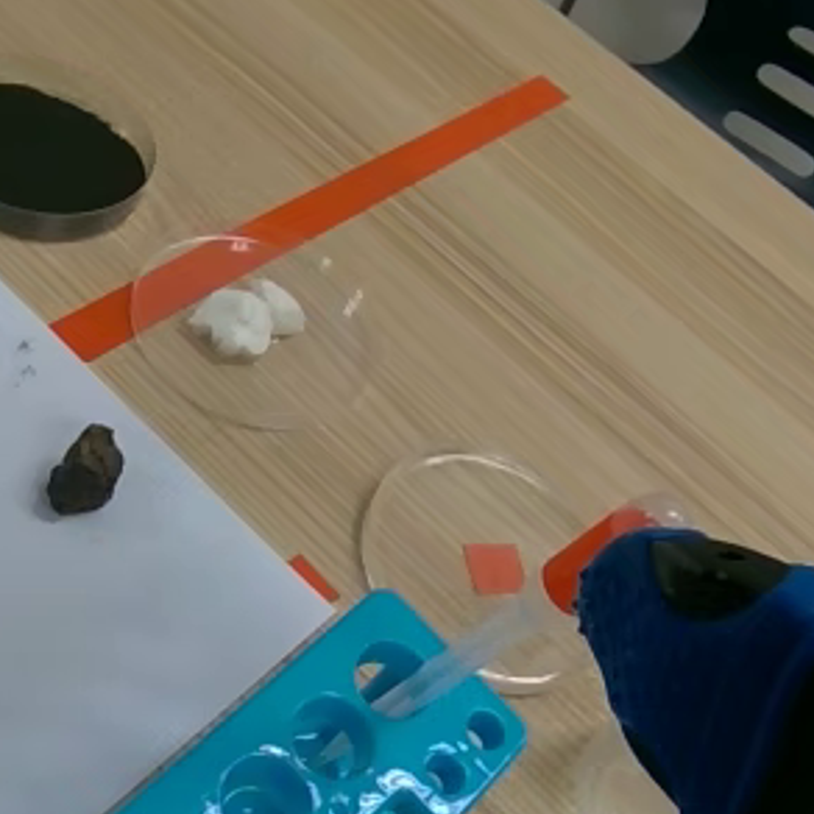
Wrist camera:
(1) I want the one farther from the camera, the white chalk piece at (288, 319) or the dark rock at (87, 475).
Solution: the white chalk piece
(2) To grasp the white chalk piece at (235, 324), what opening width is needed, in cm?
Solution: around 2.8 centimeters
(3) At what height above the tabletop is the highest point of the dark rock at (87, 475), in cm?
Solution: around 2.1 centimeters
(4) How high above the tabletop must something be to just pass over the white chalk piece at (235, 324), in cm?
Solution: around 1.6 centimeters
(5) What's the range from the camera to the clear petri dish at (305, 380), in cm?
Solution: around 39.5 centimeters
